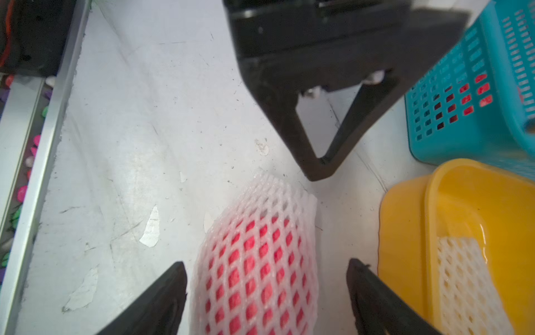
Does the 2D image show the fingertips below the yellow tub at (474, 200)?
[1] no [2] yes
2
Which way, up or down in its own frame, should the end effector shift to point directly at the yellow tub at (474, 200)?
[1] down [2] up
1
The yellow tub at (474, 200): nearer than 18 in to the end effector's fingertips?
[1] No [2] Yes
2
